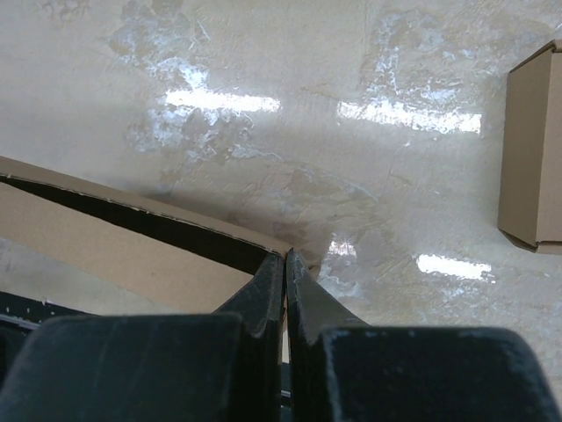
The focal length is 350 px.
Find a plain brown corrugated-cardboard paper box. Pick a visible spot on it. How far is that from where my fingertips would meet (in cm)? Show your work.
Where the fingertips would meet: at (284, 258), depth ≈ 14.9 cm
Plain brown corrugated-cardboard paper box: at (529, 217), depth ≈ 20.0 cm
Ahead = object depth - fingertip depth = 20.0 - 14.9 = 5.1 cm
Right of the fingertips ≈ 14.3 cm
Down from the fingertips ≈ -1.7 cm
Distance = sqrt(ahead^2 + right^2 + down^2) = sqrt(5.1^2 + 14.3^2 + (-1.7)^2) = 15.3 cm
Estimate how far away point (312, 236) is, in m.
0.29
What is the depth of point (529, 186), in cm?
20.0
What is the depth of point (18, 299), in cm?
38.1
